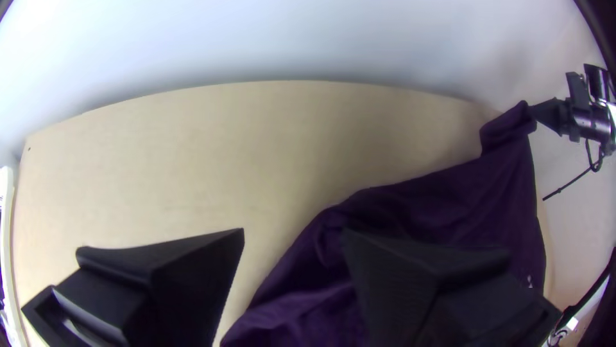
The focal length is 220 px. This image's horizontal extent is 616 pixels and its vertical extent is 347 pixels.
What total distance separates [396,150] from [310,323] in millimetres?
210

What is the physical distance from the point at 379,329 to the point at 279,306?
0.09 meters

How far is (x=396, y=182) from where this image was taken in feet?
0.74

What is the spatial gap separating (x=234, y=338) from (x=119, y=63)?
0.39m

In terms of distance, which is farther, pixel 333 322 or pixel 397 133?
pixel 397 133

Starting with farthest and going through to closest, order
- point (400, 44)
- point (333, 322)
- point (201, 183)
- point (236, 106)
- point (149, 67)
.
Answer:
point (400, 44)
point (149, 67)
point (236, 106)
point (201, 183)
point (333, 322)

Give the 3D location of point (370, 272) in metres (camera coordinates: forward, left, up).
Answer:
(0.074, -0.030, -0.036)

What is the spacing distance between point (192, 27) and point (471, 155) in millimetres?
488

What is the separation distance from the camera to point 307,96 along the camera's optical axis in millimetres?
251

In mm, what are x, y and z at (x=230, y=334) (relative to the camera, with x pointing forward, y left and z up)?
(130, 46, -116)

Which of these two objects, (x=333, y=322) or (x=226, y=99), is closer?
(x=333, y=322)

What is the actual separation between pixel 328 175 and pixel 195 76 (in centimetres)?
27.5

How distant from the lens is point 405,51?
354 millimetres

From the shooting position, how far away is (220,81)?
0.34m

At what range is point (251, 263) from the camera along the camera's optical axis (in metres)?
0.16

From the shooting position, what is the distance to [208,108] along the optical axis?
0.706 feet

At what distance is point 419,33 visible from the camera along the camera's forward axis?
31.0 centimetres

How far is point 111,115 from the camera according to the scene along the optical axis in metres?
0.19

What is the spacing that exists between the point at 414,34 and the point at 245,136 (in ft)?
1.25

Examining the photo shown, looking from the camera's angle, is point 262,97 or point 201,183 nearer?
point 201,183

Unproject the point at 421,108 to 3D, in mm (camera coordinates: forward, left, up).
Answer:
(300, -208, 112)

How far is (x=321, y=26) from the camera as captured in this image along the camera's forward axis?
287 millimetres

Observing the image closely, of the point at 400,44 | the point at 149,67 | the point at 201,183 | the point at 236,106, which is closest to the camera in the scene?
the point at 201,183
